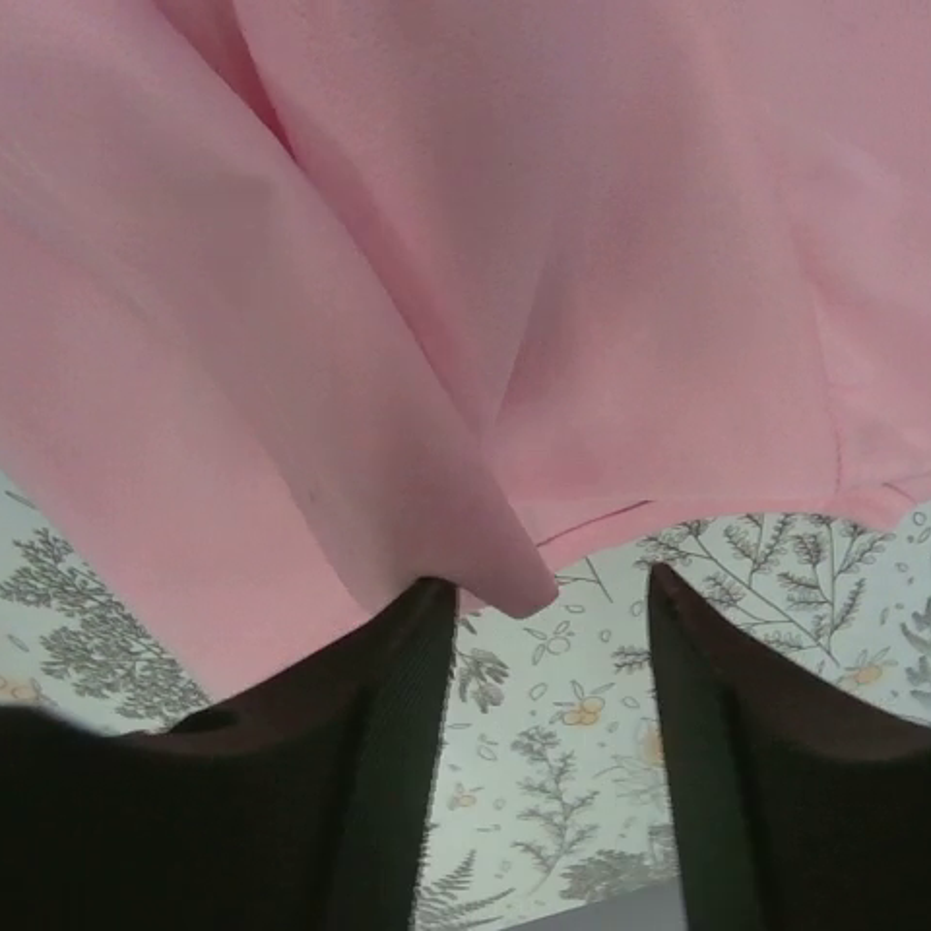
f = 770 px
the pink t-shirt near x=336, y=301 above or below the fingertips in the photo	above
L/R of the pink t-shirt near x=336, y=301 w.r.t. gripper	left
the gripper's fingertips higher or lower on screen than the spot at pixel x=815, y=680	higher
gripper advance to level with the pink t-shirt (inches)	1.3
